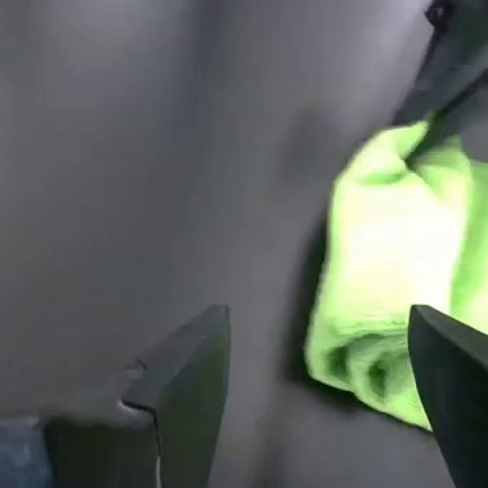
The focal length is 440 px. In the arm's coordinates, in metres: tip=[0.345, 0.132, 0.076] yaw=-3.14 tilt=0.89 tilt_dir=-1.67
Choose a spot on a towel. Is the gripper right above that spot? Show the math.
Towel: at (457, 237)
Going straight down, the gripper lands at: (277, 390)
Offset right in the picture ≈ 0.079 m
Offset up in the picture ≈ 0.065 m
Picture right, in the arm's axes = (cos(yaw), sin(yaw)) = (cos(-3.14), sin(-3.14)) = (-1.000, -0.002)
Picture up, in the arm's axes = (-sin(yaw), cos(yaw)) = (0.002, -1.000)
Move = offset right × picture right + offset up × picture up = 0.079 × (-1.000, -0.002) + 0.065 × (0.002, -1.000) = (-0.079, -0.065) m
Goal = tip + move = (0.345, 0.132) + (-0.079, -0.065) = (0.266, 0.067) m
Length of the move = √((-0.079)² + (-0.065)²) = 0.102 m
Lined up (within 0.02 m)? 0.102 ≥ 0.02, so no
